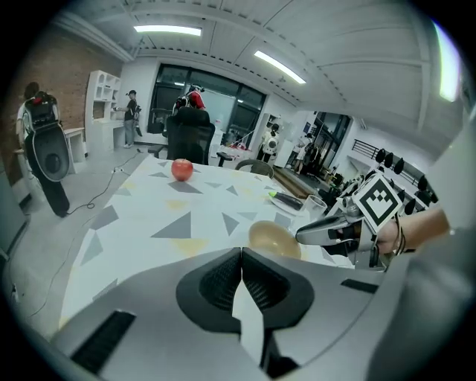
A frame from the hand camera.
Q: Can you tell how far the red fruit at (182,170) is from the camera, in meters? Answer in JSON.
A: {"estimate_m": 0.356}
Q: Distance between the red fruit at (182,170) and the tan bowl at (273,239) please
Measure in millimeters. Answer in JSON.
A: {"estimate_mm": 349}
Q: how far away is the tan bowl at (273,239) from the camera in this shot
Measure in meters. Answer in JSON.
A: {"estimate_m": 0.255}
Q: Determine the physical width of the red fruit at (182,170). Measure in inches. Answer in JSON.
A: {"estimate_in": 2.9}
